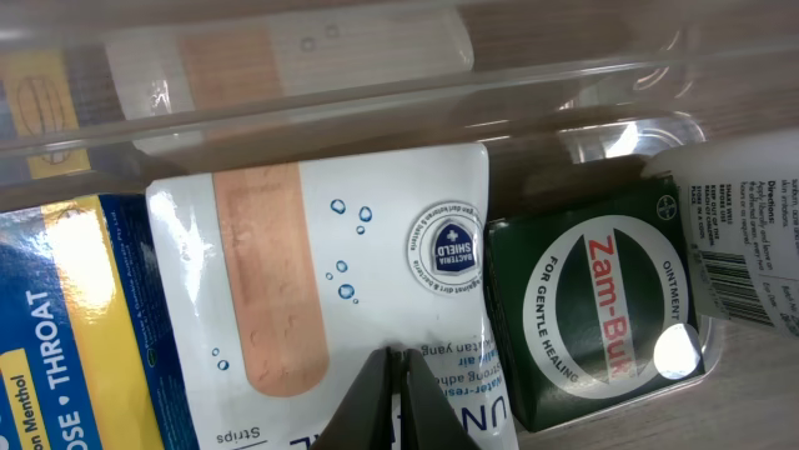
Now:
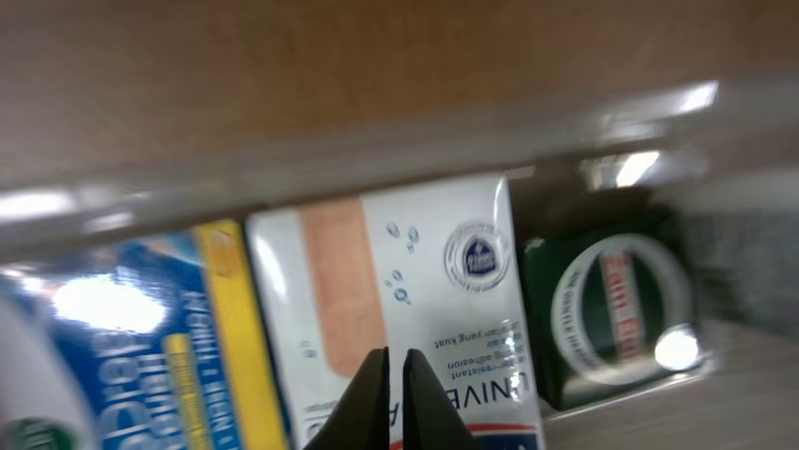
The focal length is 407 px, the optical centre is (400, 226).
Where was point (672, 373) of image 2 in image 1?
[669, 383]
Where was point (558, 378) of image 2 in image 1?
[530, 392]
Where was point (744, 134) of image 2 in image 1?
[748, 99]
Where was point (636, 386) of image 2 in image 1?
[624, 400]
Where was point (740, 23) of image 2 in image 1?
out of view
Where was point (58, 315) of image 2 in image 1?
out of view
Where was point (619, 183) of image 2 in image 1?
[608, 153]
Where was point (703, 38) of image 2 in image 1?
out of view
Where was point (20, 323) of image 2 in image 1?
out of view
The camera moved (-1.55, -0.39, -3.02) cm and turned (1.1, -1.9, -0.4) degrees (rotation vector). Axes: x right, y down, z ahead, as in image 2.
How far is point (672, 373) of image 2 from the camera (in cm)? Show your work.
Same point in image 1: (669, 383)
Lens distortion: small
Without the rotation = (669, 383) rotated by (-1.1, 1.9, 0.4) degrees = (690, 398)
Disparity in y = 398 - 373 = 25 px
Pixels from centre = 398 - 226 = 172 px
Depth = (focal length * move down - pixels from centre * move ahead) / disparity = (407 * (-0.39) - 172 * (-3.02)) / 25 = (-158.73 - (-519.44)) / 25 = 360.71 / 25 = 14.4 cm
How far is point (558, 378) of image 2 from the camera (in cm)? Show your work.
Same point in image 1: (530, 392)
Lens distortion: small
Without the rotation = (530, 392) rotated by (-1.1, 1.9, 0.4) degrees = (545, 404)
Disparity in y = 404 - 378 = 26 px
Pixels from centre = 404 - 226 = 178 px
Depth = (focal length * move down - pixels from centre * move ahead) / disparity = (407 * (-0.39) - 178 * (-3.02)) / 26 = (-158.73 - (-537.56)) / 26 = 378.83 / 26 = 14.6 cm
